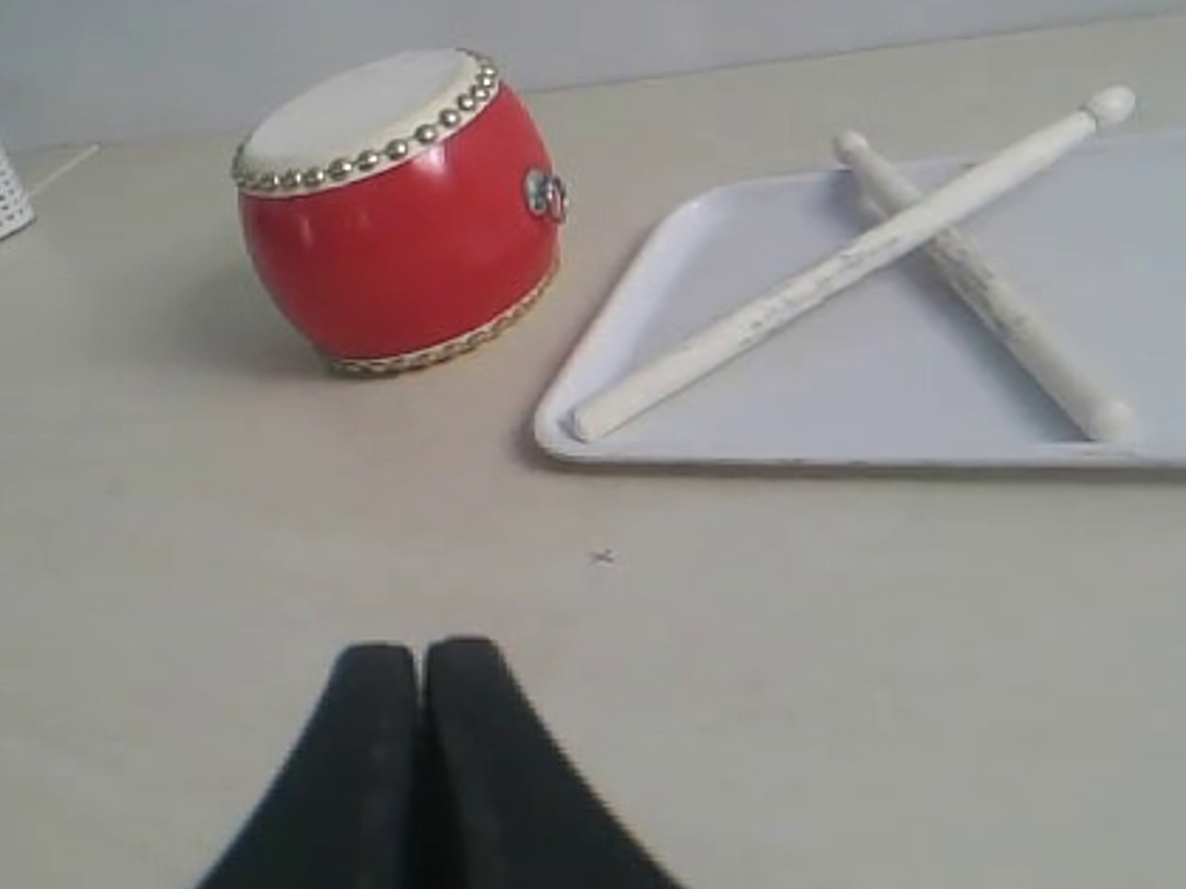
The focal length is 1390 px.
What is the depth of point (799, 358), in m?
0.51
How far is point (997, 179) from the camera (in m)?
0.51
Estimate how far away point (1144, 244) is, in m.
0.49
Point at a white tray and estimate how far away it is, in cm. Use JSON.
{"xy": [1156, 244], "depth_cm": 48.5}
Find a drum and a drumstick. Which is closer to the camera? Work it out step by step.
Drum: at (403, 188), depth ≈ 56.5 cm
Drumstick: at (1000, 174), depth ≈ 50.9 cm
Compare the depths: 50.9 < 56.5
Closer to the camera: drumstick
